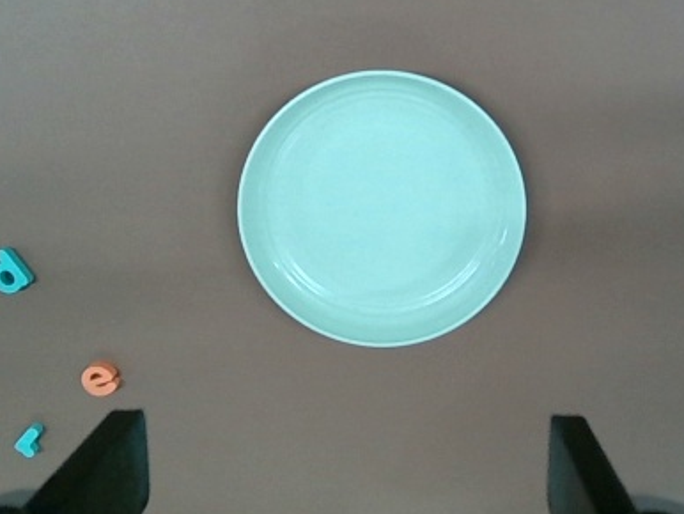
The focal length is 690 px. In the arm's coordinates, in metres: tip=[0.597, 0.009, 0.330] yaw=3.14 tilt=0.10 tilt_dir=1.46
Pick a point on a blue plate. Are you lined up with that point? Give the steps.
Blue plate: at (381, 195)
Spot straight below the gripper: (384, 164)
Offset right in the picture ≈ -0.002 m
Offset up in the picture ≈ -0.023 m
Picture right, in the arm's axes = (cos(yaw), sin(yaw)) = (cos(3.14), sin(3.14)) = (-1.000, 0.002)
Picture up, in the arm's axes = (-sin(yaw), cos(yaw)) = (-0.002, -1.000)
Move = offset right × picture right + offset up × picture up = -0.002 × (-1.000, 0.002) + (-0.023) × (-0.002, -1.000) = (0.002, 0.023) m
Target = tip + move = (0.597, 0.009) + (0.002, 0.023) = (0.599, 0.032) m
Length of the move = √(0.002² + 0.023²) = 0.023 m
Lined up (within 0.02 m)? 0.023 ≥ 0.02, so no
